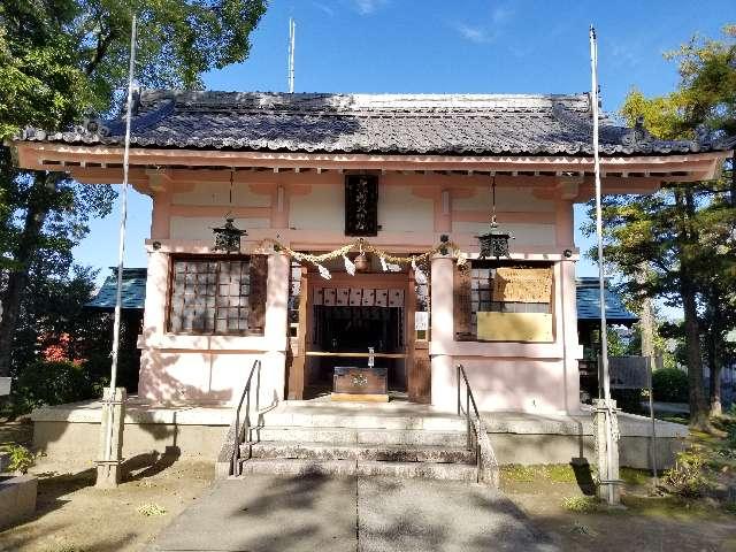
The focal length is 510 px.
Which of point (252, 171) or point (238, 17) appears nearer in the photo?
point (252, 171)

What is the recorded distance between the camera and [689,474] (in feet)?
22.6

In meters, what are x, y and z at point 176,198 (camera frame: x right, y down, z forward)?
(-3.52, -1.43, 9.33)

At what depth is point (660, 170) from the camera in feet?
27.1

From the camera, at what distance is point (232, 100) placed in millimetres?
12164

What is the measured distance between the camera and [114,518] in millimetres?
5457

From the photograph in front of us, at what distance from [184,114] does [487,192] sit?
729 centimetres

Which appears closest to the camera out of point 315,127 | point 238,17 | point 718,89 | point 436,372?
point 436,372

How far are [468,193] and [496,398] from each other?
370cm

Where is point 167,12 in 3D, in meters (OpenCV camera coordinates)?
(-5.99, -7.88, 15.16)

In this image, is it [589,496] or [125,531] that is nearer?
[125,531]

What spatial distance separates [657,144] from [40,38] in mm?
13517

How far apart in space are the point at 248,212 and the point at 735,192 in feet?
43.2

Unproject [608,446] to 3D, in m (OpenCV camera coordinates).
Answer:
(2.96, 2.09, 6.23)

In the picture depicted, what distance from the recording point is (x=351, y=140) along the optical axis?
30.3 ft

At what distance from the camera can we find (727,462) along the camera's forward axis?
7.04 metres

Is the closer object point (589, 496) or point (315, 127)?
point (589, 496)

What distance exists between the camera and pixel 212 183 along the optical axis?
934cm

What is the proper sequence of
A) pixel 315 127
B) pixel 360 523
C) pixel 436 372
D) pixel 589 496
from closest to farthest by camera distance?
pixel 360 523 → pixel 589 496 → pixel 436 372 → pixel 315 127

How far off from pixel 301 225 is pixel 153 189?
8.97 ft

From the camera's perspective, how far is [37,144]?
7.88 meters

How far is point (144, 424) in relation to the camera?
7.83 m

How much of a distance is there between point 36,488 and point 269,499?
2629 mm
